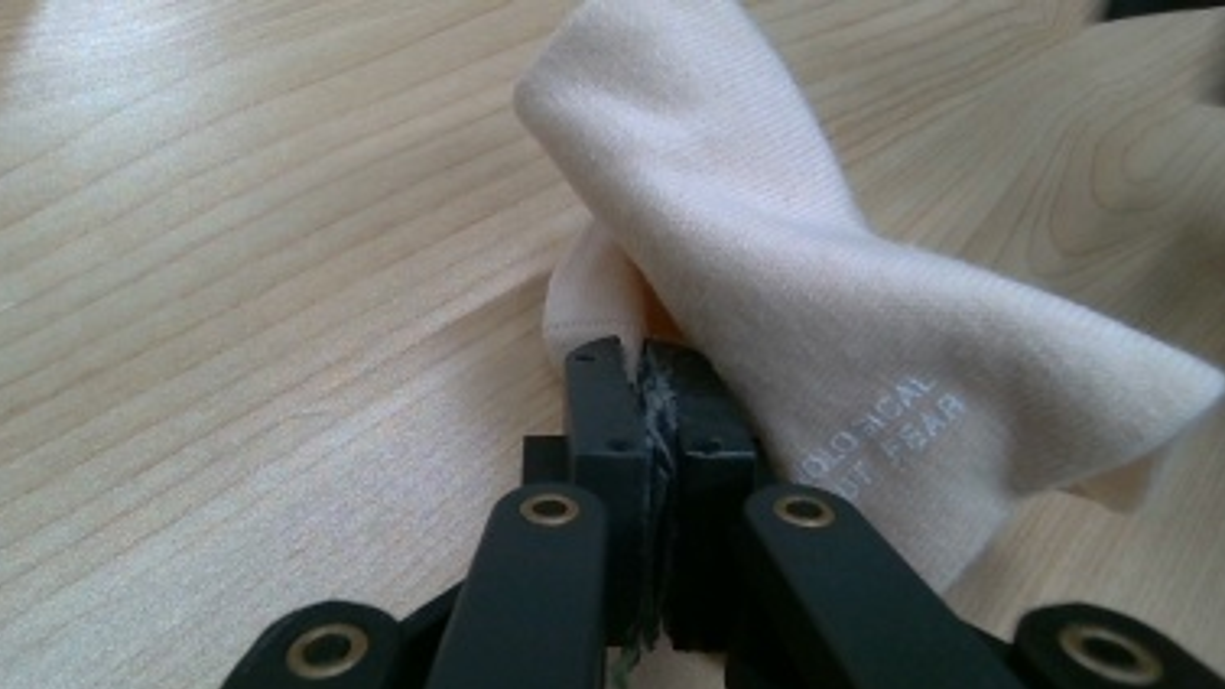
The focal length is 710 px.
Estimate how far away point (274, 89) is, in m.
0.132
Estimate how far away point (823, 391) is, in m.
0.091
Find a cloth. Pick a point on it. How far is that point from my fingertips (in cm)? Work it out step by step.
Where the fingertips would meet: at (622, 437), depth: about 11.4 cm
Cloth: at (947, 394), depth: about 10.2 cm
Forward = object depth - fingertip depth = 10.2 - 11.4 = -1.2 cm
Right of the fingertips: about 4.6 cm
Down from the fingertips: about -0.7 cm
Straight-line distance = sqrt(forward^2 + right^2 + down^2) = sqrt((-1.2)^2 + 4.6^2 + (-0.7)^2) = 4.8 cm
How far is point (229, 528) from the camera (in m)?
0.094
